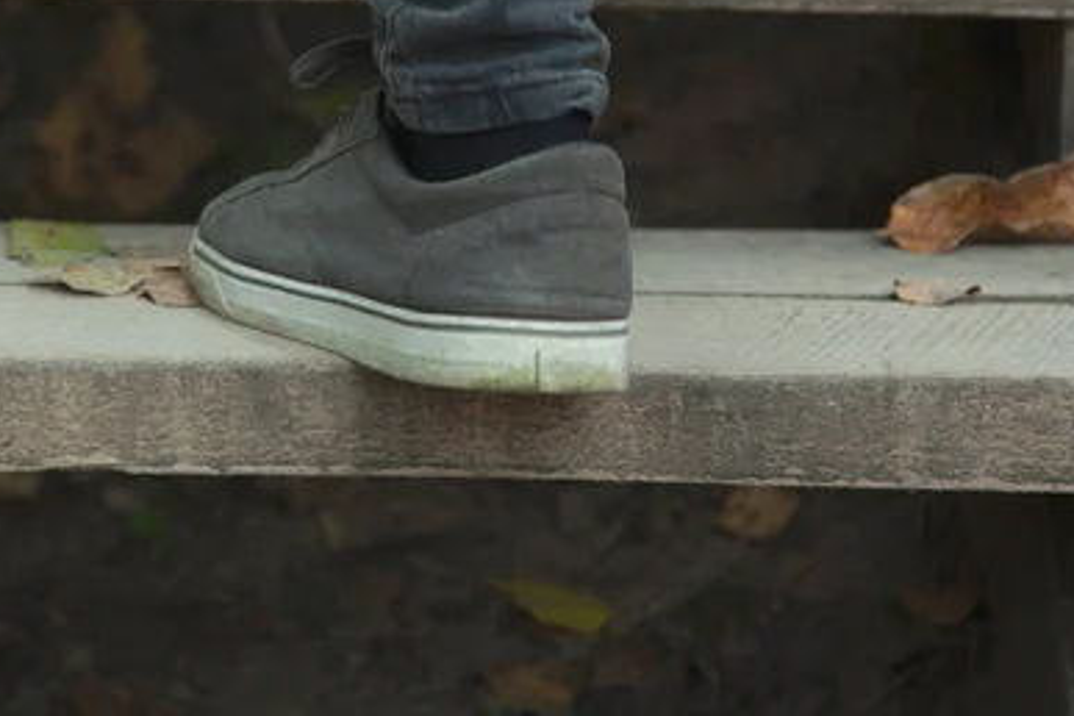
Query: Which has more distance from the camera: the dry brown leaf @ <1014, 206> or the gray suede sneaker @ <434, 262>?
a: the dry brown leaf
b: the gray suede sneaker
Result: a
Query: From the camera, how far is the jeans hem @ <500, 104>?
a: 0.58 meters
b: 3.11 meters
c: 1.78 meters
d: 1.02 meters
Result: c
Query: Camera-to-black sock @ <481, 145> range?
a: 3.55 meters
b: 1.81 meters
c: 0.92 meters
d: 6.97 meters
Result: b
